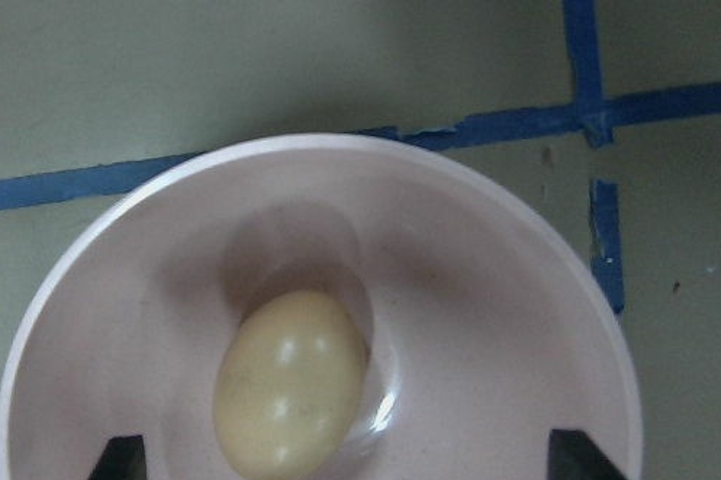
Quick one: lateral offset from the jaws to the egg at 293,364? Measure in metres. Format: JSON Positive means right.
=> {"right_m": -0.011}
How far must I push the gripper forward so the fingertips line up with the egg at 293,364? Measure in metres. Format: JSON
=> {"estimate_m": 0.034}
